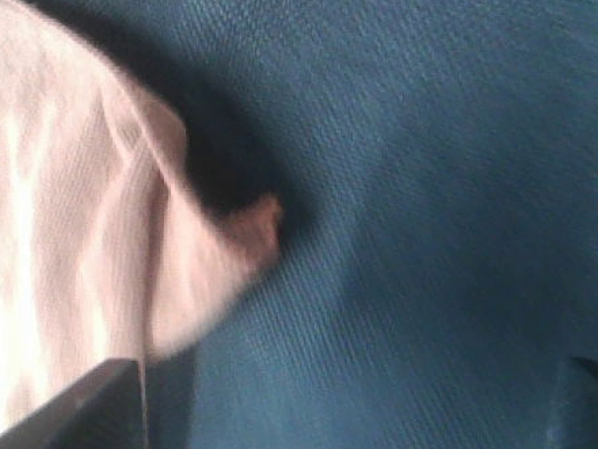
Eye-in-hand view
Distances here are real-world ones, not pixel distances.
Question: I'm wondering how far the spot at pixel 102,444 is from the spot at pixel 515,285.
Answer: 8.8 centimeters

Question: Please give distance of the spot at pixel 514,159 from the spot at pixel 247,14.
Answer: 7.4 centimeters

Question: What depth would a depth sensor at the camera report for the spot at pixel 514,159?
Answer: 14.1 centimeters

Question: Please estimate how far the spot at pixel 463,407 lies from the spot at pixel 595,406.
Answer: 5.6 centimeters

Question: I want to know how far the spot at pixel 515,285 is from the camera.
Answer: 14.3 centimeters

Question: Which has the larger distance to the camera, the spot at pixel 102,444 or the spot at pixel 491,162?
Answer: the spot at pixel 491,162

